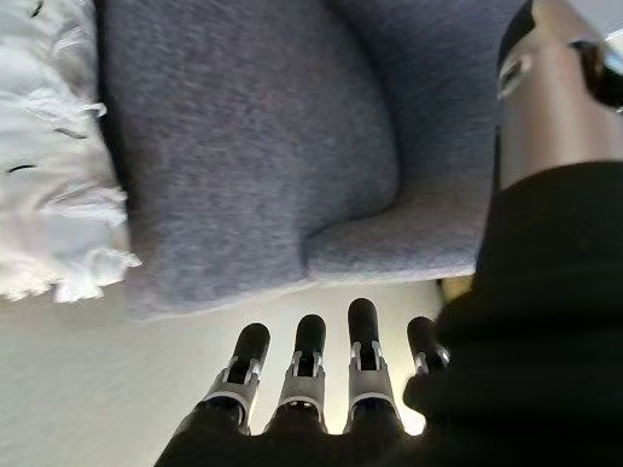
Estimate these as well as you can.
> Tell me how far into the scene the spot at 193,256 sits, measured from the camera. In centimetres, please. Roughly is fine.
39 cm or so.
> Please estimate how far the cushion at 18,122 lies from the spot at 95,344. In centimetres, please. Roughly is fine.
Close to 41 cm.
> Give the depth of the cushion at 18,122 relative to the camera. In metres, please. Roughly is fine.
I'd say 0.34 m.
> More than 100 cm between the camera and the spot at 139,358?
no
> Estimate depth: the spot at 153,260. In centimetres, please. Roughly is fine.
I'd say 37 cm.
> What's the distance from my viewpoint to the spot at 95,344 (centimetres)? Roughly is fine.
62 cm, roughly.
